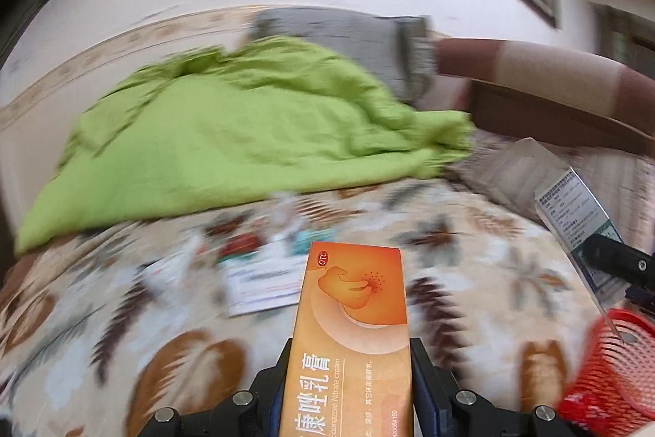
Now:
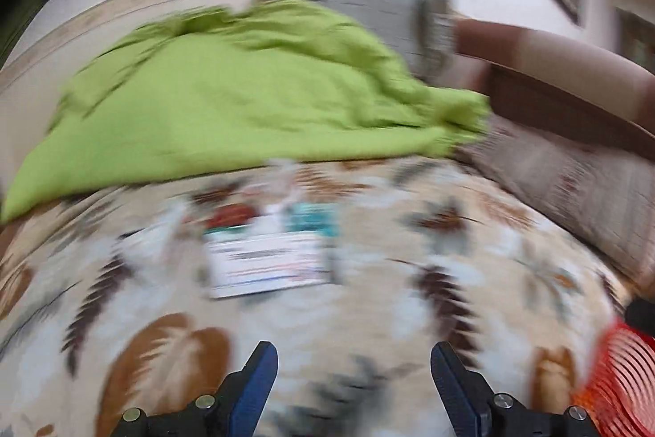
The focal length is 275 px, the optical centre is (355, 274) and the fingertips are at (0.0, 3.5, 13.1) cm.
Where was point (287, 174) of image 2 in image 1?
[288, 205]
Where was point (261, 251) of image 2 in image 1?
[270, 272]
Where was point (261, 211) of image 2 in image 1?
[267, 240]
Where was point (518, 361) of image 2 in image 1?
[506, 355]
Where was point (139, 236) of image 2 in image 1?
[159, 265]
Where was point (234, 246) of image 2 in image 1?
[246, 269]
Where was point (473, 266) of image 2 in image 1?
[462, 274]
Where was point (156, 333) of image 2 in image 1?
[179, 346]
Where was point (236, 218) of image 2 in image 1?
[246, 246]
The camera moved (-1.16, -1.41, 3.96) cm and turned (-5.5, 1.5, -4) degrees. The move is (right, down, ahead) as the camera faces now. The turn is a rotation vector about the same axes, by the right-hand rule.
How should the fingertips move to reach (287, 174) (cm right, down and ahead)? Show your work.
Same point in image 1: (288, 205)
Lens distortion: small
With the camera's turn undone = (288, 205) rotated by (5.5, -1.5, 4) degrees = (284, 171)
Disparity in x = 284 − 287 = -3 px, too small to triangulate
Depth by eye ≈ 30.9 cm
Right of the camera ≈ -8.1 cm
Down from the camera ≈ -12.1 cm
Offset = (right, down, depth) − fingertips = (-8.1, -12.1, 30.9) − (0.0, 3.5, 13.1) = (-8.1, -15.6, 17.8) cm
Between the fingers? no
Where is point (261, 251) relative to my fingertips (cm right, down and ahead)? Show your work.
Same point in image 1: (270, 272)
Lens distortion: too large to triangulate
Depth by eye ≈ 24.4 cm
Right of the camera ≈ -8.7 cm
Down from the camera ≈ -2.2 cm
Offset = (right, down, depth) − fingertips = (-8.7, -2.2, 24.4) − (0.0, 3.5, 13.1) = (-8.7, -5.7, 11.3) cm
Between the fingers? no
